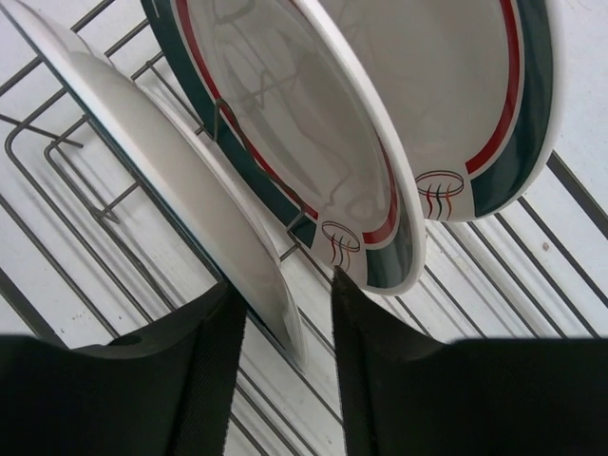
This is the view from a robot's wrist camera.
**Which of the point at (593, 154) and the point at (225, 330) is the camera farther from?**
the point at (593, 154)

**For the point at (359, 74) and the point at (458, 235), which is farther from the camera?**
the point at (458, 235)

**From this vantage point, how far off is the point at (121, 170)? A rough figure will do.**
roughly 0.29 m

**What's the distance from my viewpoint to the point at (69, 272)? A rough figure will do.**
roughly 0.29 m

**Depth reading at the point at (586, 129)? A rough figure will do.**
roughly 0.30 m

